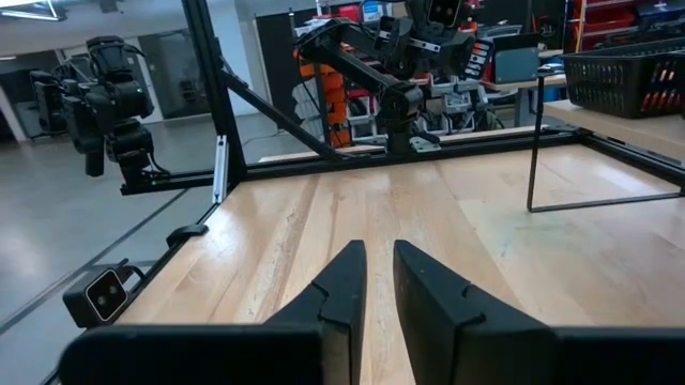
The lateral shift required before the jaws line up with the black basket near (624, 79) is 0.227 metres right.
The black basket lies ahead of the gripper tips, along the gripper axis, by 0.212 metres.
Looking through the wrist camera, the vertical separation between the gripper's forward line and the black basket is 0.044 metres up.
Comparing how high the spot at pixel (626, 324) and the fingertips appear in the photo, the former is lower.
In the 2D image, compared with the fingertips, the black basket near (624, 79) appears higher.
